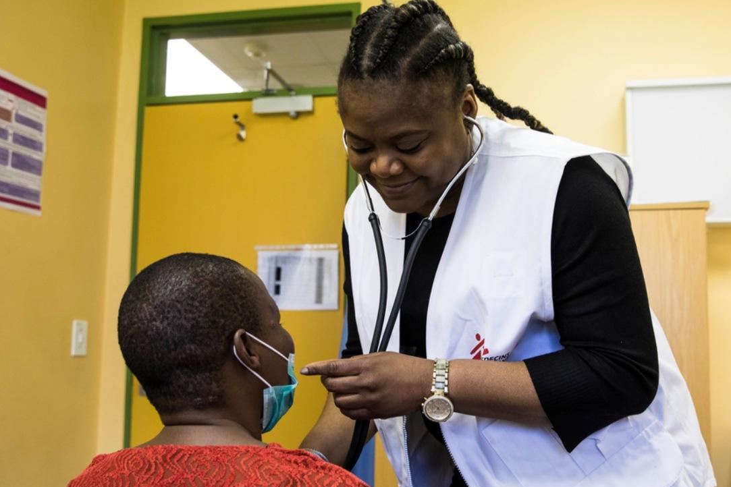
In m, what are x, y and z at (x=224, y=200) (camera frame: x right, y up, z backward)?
(-0.51, 0.15, -2.69)

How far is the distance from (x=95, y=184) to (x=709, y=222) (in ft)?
6.77

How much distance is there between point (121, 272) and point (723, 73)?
2188mm

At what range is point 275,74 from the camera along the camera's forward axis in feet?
8.62

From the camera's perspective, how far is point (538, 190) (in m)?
0.91

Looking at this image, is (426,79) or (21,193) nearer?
(426,79)

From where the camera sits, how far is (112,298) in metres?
2.70

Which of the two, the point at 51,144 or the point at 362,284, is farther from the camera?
the point at 51,144

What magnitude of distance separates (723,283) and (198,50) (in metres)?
2.08

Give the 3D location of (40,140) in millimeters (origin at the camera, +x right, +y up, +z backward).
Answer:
(-1012, 321, -2349)

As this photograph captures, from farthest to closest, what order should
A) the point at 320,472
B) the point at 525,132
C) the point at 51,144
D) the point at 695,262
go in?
the point at 51,144 → the point at 695,262 → the point at 525,132 → the point at 320,472

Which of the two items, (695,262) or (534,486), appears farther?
(695,262)

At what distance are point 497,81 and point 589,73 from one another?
31cm

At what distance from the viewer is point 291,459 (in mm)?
805

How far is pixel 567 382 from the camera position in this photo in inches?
32.5

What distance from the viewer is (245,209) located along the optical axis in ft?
8.75

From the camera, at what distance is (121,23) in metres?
2.86

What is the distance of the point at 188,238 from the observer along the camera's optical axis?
2.71 metres

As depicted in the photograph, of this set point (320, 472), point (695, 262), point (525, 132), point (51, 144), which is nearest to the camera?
point (320, 472)

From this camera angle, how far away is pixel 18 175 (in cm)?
222

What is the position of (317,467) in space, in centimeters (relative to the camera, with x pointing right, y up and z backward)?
(-5, -24, -81)

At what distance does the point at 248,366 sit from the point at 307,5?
207 centimetres

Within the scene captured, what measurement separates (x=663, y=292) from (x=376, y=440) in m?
0.93
